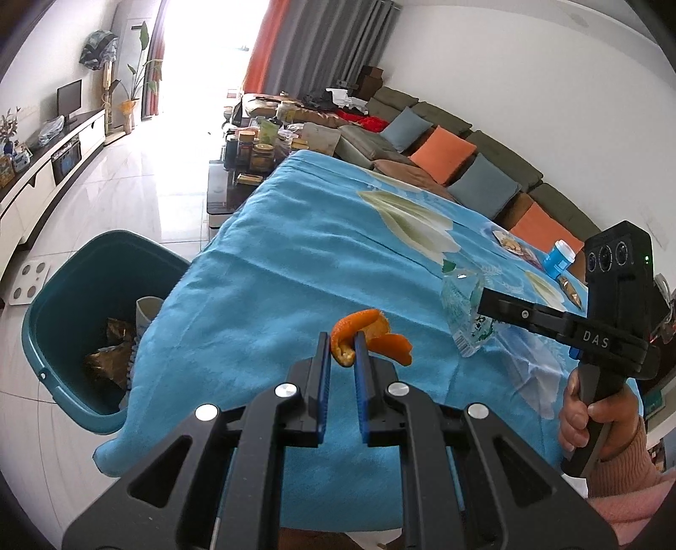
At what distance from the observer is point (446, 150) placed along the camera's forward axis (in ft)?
5.403

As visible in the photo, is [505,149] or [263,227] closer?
[263,227]

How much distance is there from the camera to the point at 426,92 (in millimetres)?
2200

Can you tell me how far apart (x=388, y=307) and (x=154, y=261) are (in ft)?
0.841

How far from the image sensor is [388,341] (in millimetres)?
121

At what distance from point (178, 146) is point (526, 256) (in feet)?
8.474

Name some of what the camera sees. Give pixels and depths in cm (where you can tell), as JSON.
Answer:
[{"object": "worktop", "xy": [296, 237], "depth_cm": 22.7}, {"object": "bin", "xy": [64, 296]}]

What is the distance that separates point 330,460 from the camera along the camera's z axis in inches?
4.41

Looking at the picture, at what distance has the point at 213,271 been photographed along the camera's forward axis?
0.570 ft

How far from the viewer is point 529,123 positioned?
1333 mm

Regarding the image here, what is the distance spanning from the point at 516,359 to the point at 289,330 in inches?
8.68

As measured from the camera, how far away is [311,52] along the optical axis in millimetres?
2445

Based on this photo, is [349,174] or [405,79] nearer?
[349,174]

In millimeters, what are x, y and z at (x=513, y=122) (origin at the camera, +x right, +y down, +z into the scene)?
(1363, -1191, 1449)

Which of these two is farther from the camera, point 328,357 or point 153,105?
point 153,105

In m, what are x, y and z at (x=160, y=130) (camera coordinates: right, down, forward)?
(-1.963, -1.558, 2.009)

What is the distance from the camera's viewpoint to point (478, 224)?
0.410m

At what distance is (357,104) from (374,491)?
306.2 cm
